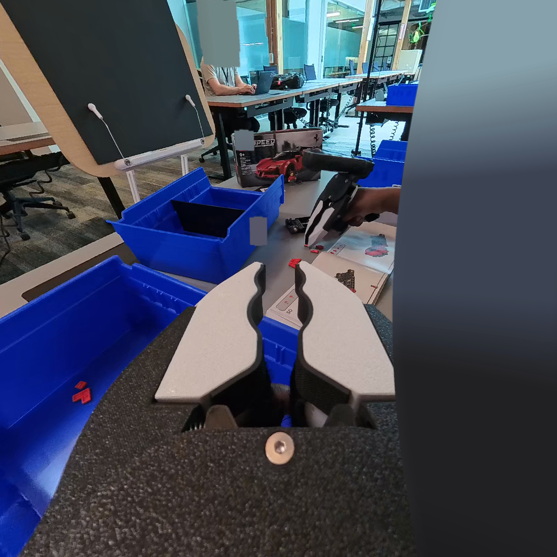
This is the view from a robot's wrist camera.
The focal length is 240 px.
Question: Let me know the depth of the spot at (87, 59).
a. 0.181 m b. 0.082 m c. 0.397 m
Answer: c

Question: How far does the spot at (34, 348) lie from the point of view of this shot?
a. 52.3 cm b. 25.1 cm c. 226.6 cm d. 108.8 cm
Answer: b

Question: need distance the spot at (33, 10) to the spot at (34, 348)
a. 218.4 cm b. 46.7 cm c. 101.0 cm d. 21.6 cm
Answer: b

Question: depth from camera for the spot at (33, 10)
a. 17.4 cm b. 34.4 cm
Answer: b

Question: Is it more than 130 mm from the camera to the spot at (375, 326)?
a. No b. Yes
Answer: a

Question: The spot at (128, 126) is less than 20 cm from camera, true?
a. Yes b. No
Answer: b

